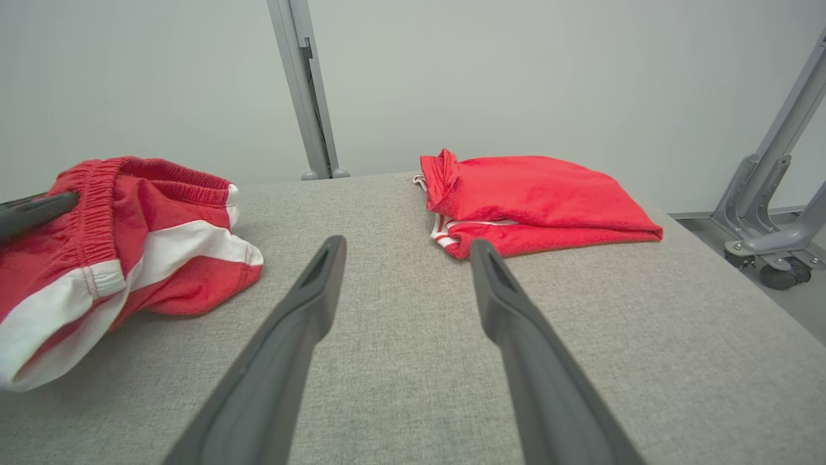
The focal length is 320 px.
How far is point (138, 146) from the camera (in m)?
0.642
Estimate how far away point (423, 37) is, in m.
0.562
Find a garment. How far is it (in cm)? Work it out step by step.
Position in the image: (148, 219)
Edges: (66, 169), (130, 315)
Span in pixels = √((130 − 66)² + (315 − 169)²) = 159 px
Real span ≈ 9.7 cm
Depth = focal length × real span ÷ span in pixels = 320 × 9.7 ÷ 159 = 19.5 cm
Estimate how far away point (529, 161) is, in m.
0.374
